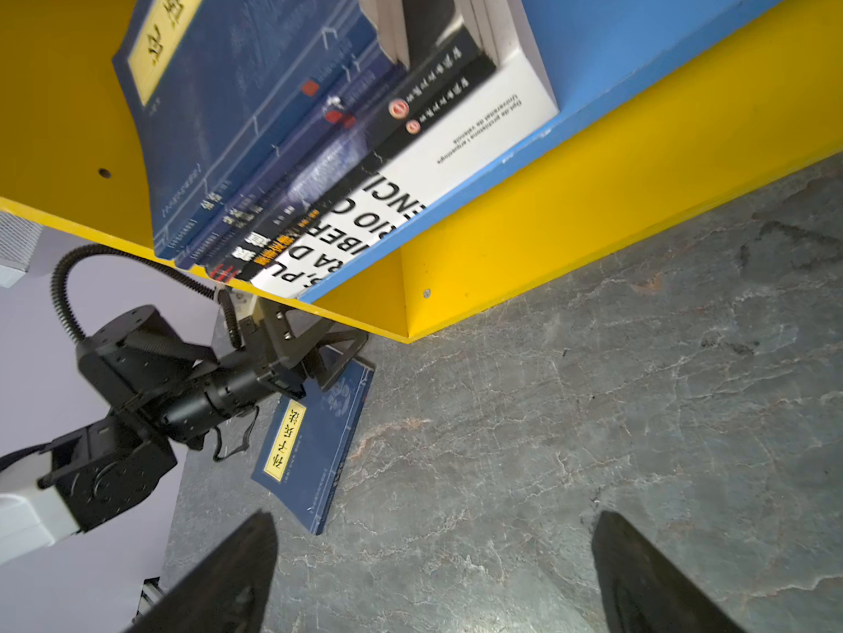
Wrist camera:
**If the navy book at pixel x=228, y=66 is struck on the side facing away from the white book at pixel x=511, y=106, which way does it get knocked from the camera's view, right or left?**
right

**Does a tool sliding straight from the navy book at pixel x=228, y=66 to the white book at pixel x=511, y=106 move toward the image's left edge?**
no

